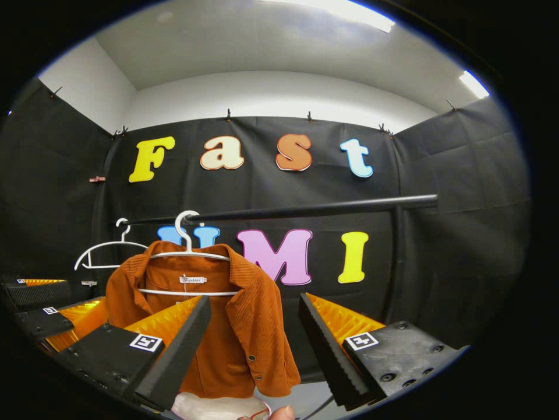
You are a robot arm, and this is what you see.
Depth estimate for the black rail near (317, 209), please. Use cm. roughly 24.7 centimeters
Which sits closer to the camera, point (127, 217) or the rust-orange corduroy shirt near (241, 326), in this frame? the rust-orange corduroy shirt near (241, 326)
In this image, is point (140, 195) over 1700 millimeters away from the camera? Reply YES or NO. NO
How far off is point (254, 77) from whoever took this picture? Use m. roughly 1.535 meters
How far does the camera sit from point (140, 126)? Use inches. roughly 38.3 inches
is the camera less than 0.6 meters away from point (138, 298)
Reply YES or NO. YES
